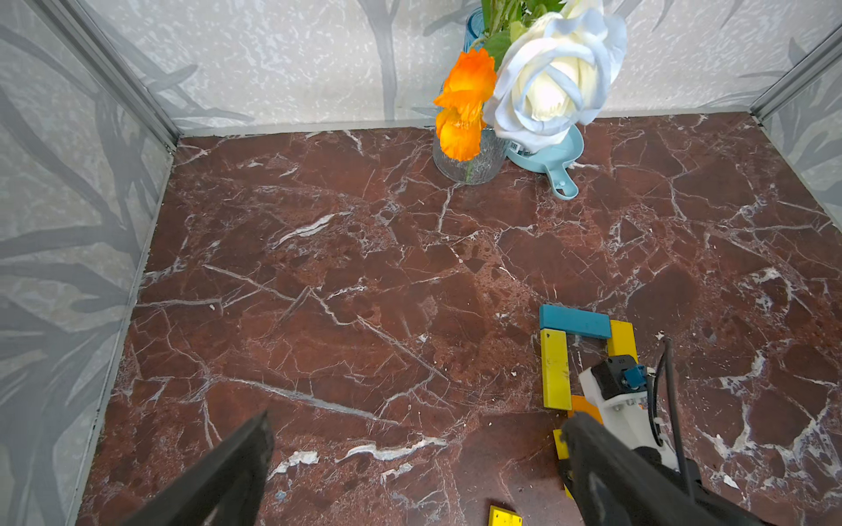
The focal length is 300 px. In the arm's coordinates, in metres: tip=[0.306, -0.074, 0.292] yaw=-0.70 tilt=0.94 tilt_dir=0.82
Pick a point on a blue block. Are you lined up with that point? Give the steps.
Blue block: at (576, 320)
Spot straight below the gripper: (403, 423)
Offset right in the image ≈ 0.230 m
Offset up in the image ≈ 0.112 m
Image right, in the arm's axes = (cos(yaw), sin(yaw)) = (cos(-0.70), sin(-0.70)) = (0.765, -0.644)
Image up, in the arm's axes = (-sin(yaw), cos(yaw)) = (0.644, 0.765)
Move = offset right · image right + offset up · image up = 0.230 · (0.765, -0.644) + 0.112 · (0.644, 0.765) = (0.248, -0.062) m
Goal = tip + move = (0.306, -0.074) + (0.248, -0.062) = (0.554, -0.136) m
Distance to move = √(0.248² + (-0.062)²) = 0.256 m
Lined up (within 0.02 m)? 0.256 ≥ 0.02, so no
